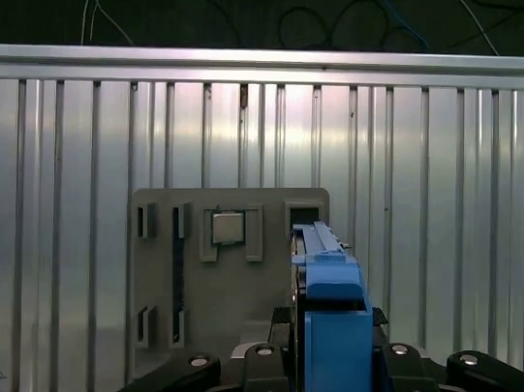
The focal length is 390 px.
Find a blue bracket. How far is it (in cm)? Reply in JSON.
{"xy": [337, 334], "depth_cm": 11.8}
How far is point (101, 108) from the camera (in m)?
0.42
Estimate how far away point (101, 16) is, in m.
1.26
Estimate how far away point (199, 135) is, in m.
0.42
